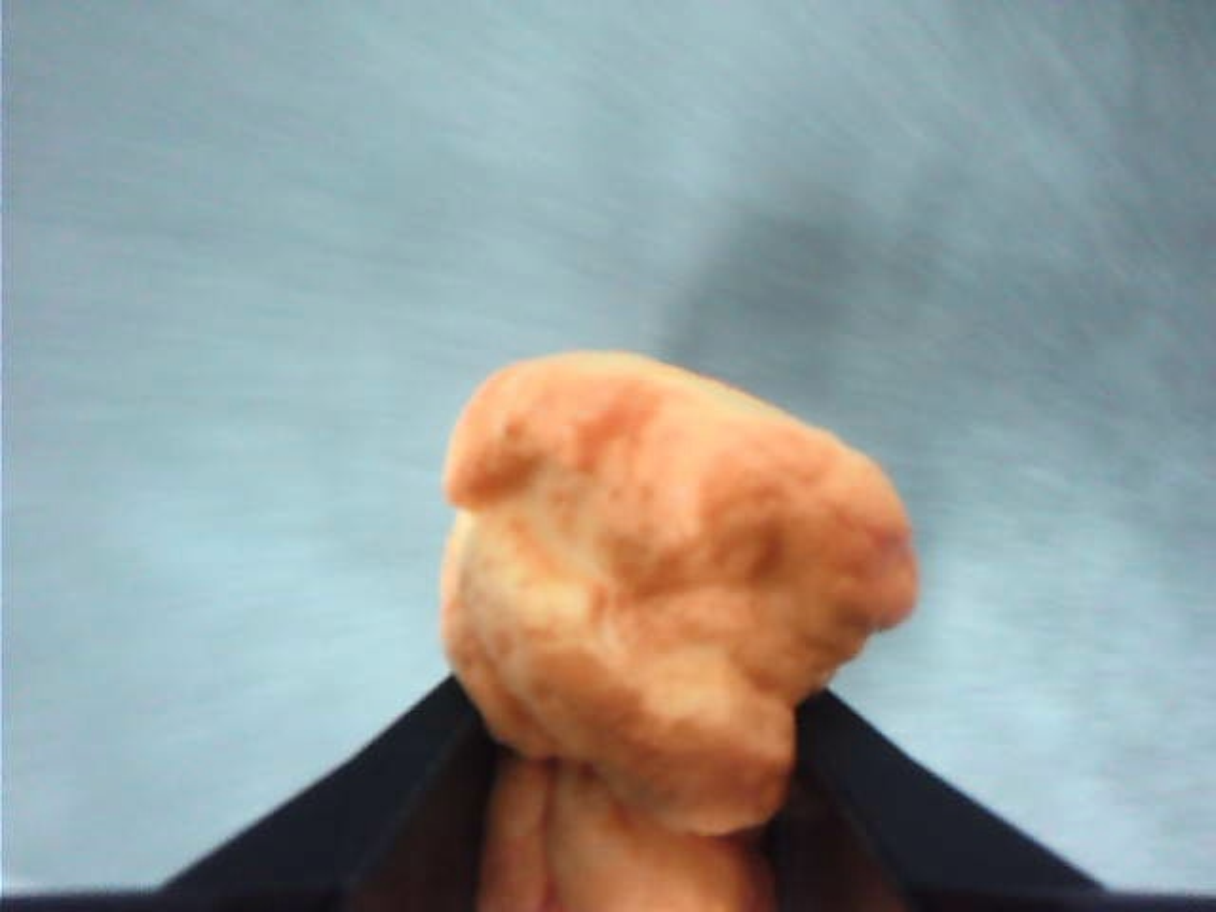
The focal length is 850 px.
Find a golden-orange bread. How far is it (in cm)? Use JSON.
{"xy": [665, 591], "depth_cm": 7.9}
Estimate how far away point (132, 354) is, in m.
0.195
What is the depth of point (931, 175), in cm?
15.2
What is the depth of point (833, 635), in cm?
8.2
